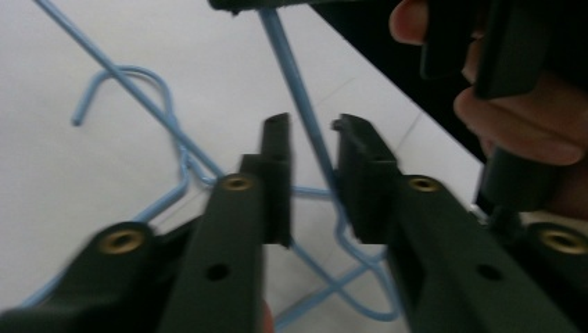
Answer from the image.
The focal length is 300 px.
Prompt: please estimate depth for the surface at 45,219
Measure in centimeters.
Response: 14.6 centimeters from the camera.

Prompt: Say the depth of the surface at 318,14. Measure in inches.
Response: Its depth is about 16.1 inches.

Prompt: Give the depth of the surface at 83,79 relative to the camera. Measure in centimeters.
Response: I'd say 19.4 centimeters.

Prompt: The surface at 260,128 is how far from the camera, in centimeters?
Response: Looks like 24.6 centimeters.

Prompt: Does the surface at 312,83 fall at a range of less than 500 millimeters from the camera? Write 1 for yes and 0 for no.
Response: 1

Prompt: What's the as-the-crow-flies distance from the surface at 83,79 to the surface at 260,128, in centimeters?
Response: Looks like 12.3 centimeters.

